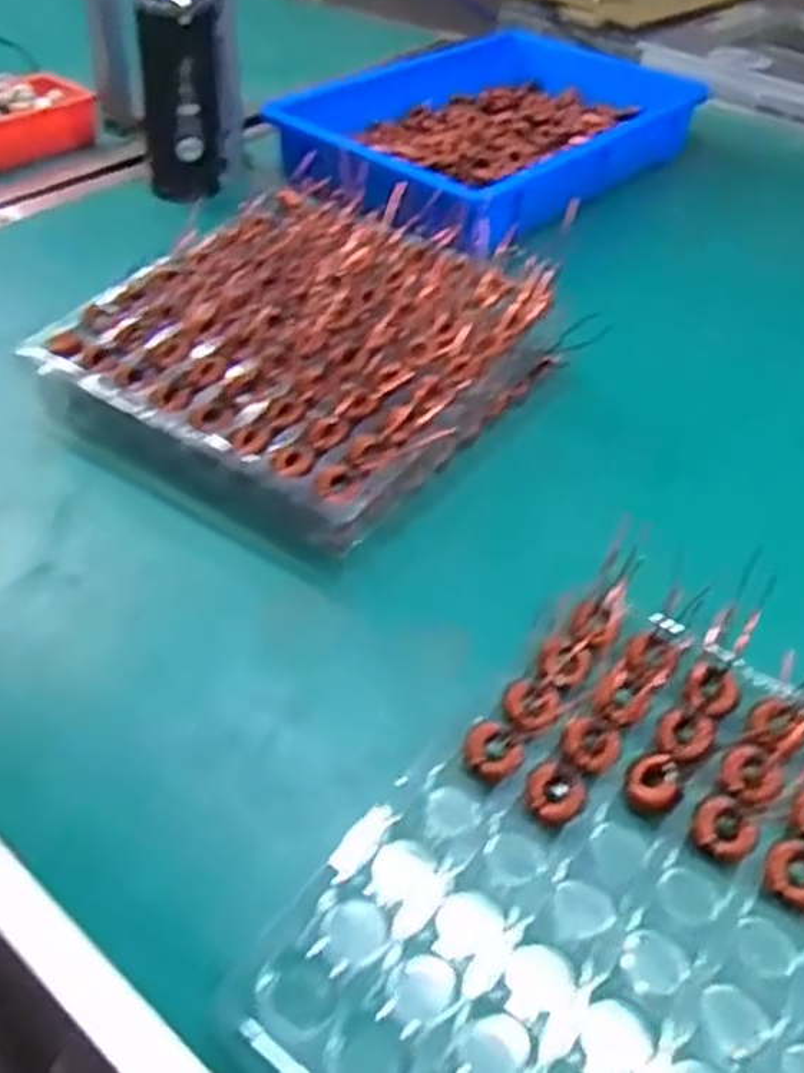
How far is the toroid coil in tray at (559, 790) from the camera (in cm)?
42.1
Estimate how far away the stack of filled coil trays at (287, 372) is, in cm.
67.0
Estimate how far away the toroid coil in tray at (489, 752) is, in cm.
43.6
